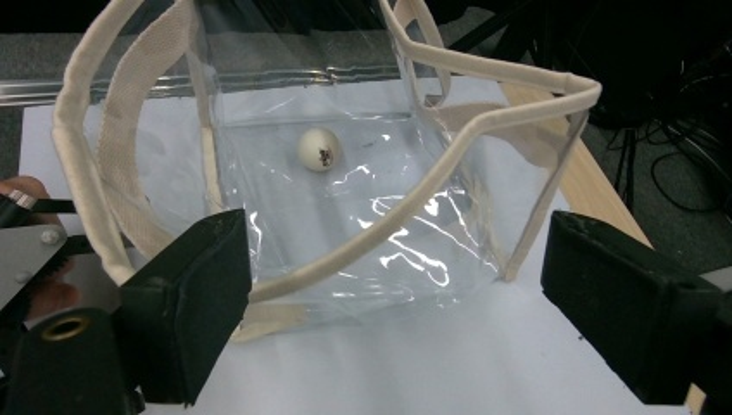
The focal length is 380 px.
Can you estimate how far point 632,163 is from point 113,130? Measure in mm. Roughly 1632 millimeters.
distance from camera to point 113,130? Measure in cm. Roughly 18.7 centimeters.
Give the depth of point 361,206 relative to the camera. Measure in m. Roughly 0.354 meters.
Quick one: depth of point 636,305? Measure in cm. Roughly 6.9 centimeters.
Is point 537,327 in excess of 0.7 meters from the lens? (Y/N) N.
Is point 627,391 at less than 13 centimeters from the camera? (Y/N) N.
